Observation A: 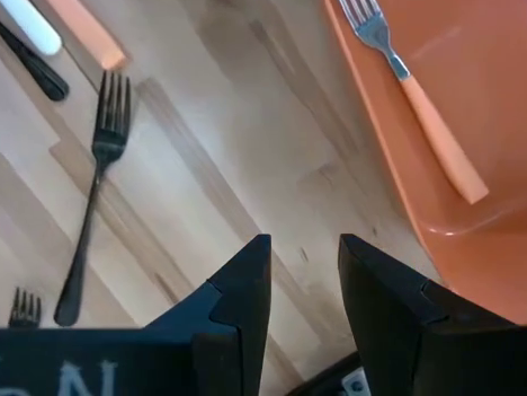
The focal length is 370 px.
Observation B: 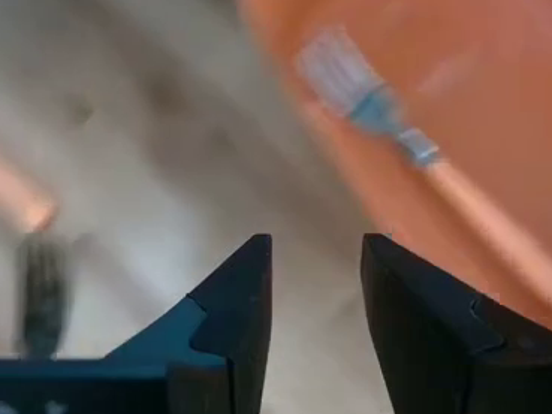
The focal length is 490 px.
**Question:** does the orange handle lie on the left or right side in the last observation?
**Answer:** right

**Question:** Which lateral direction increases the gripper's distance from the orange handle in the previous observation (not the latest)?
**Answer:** left

